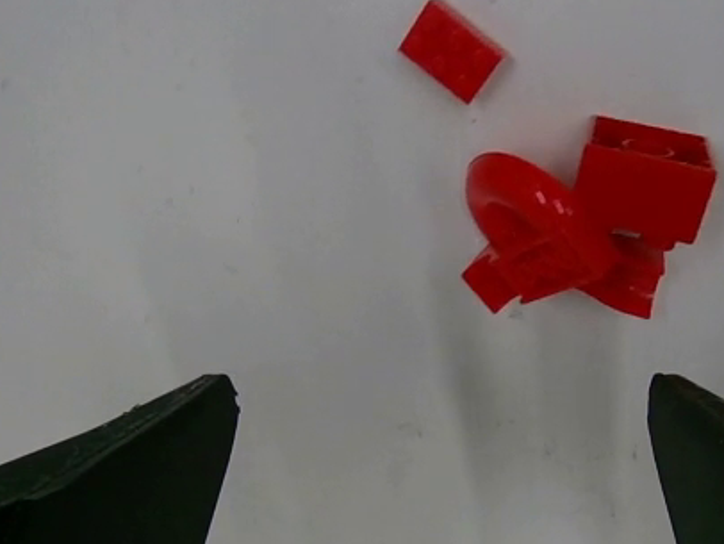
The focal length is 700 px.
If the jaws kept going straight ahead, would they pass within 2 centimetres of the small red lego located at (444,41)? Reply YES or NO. NO
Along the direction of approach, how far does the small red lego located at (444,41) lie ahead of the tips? Around 86 millimetres to go.
